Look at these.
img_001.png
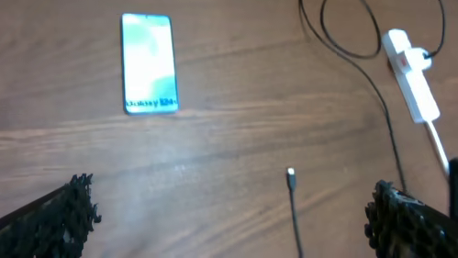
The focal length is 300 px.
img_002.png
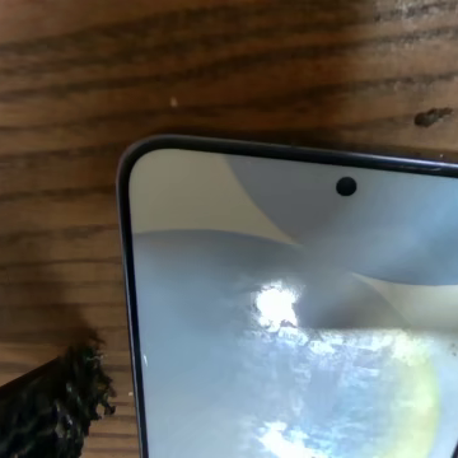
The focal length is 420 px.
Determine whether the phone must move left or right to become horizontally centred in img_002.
Left

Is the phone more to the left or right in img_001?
Left

